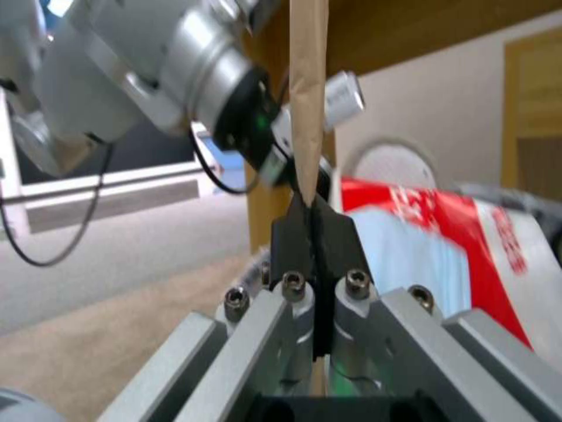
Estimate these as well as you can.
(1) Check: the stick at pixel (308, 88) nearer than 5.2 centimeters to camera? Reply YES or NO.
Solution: NO
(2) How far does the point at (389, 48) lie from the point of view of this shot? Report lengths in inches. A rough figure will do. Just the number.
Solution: 32
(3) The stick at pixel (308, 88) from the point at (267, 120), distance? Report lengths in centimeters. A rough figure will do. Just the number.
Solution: 11
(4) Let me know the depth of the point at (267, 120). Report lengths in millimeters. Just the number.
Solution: 233
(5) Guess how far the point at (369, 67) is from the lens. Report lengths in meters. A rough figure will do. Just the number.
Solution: 0.88
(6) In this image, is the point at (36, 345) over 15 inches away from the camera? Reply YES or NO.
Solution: YES
